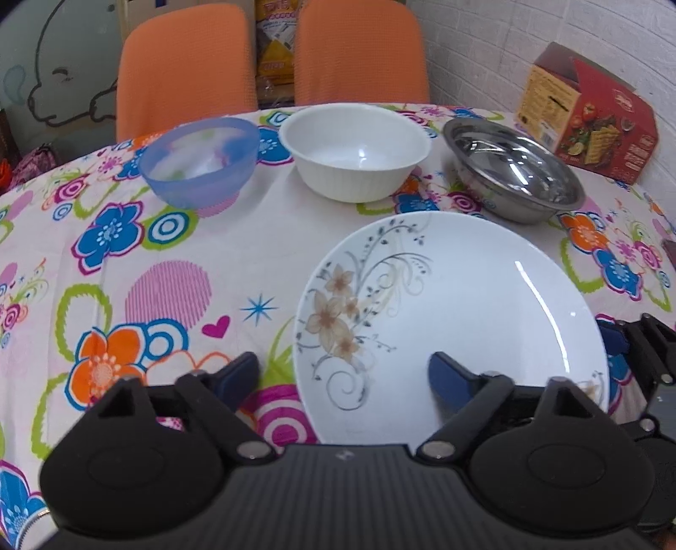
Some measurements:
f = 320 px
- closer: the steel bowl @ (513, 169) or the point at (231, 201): The point at (231, 201).
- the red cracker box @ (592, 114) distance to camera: 27.8 cm.
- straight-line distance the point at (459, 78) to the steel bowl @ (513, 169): 74.9 cm.
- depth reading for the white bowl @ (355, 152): 27.2 cm.
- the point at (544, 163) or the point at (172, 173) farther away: The point at (544, 163).
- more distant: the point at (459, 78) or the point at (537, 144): The point at (459, 78).
